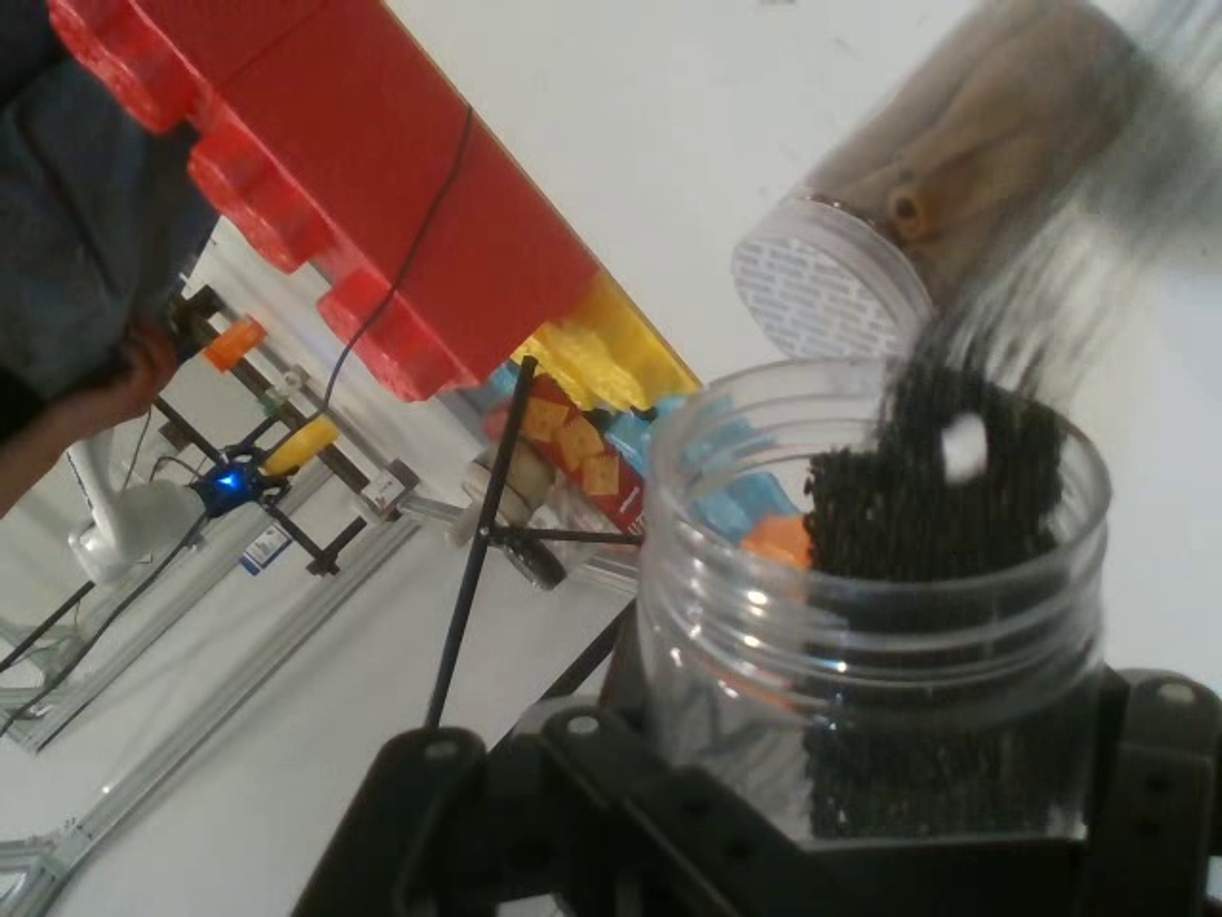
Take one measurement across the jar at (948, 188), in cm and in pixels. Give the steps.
True size ≈ 5.5 cm
Endpoints: (876, 115), (1009, 249)
Apparent size = √((1009 − 876)² + (249 − 115)²) = 189 px
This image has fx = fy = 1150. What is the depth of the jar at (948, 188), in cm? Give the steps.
Depth = focal length × true size ÷ apparent size = 1150 × 5.5 ÷ 189 = 33.5 cm
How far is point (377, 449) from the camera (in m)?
2.04
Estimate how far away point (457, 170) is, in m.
0.92
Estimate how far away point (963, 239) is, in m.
0.32
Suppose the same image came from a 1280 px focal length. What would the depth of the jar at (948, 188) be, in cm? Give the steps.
Depth = focal length × true size ÷ apparent size = 1280 × 5.5 ÷ 189 = 37.2 cm
